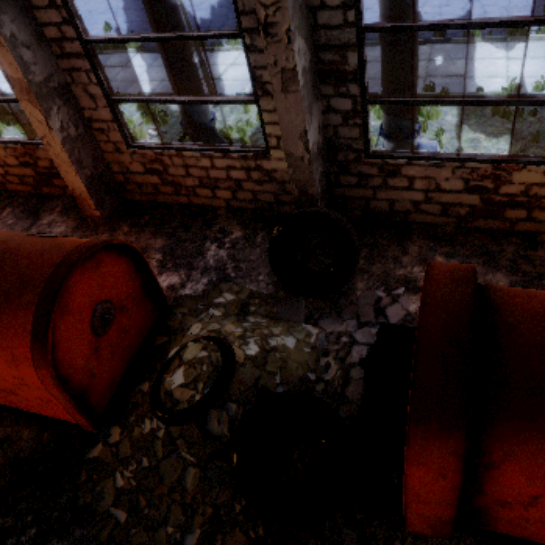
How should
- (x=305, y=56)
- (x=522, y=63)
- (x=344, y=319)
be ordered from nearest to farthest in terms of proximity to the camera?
(x=305, y=56) < (x=344, y=319) < (x=522, y=63)

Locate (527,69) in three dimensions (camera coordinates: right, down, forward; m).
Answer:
(6.44, -5.16, 12.02)

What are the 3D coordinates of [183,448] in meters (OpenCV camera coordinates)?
(-1.08, 2.12, 6.39)

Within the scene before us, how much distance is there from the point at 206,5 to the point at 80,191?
13706 mm

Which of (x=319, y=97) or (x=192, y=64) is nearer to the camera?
(x=319, y=97)

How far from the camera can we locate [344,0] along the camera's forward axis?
238 inches

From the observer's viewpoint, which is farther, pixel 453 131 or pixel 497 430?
pixel 453 131

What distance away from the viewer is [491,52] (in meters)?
12.9

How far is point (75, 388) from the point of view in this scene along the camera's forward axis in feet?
21.6

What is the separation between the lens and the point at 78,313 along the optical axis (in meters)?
6.41

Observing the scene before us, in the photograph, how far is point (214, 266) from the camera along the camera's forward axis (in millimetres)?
8788

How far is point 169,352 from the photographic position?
7.63 metres

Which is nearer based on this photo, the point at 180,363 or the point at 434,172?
the point at 180,363

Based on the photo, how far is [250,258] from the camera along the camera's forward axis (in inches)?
345

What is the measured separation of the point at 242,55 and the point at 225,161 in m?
8.42

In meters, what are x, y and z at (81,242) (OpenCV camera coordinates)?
(-2.50, -0.42, 6.64)

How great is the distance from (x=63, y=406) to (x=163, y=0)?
20.9ft

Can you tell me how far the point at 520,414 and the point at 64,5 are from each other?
8097mm

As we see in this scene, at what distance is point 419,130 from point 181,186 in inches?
179

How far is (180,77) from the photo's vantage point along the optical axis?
8.90 m

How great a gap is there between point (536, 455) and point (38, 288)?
545 cm

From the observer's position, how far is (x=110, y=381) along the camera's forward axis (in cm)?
723

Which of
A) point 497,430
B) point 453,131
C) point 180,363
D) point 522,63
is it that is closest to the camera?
point 497,430
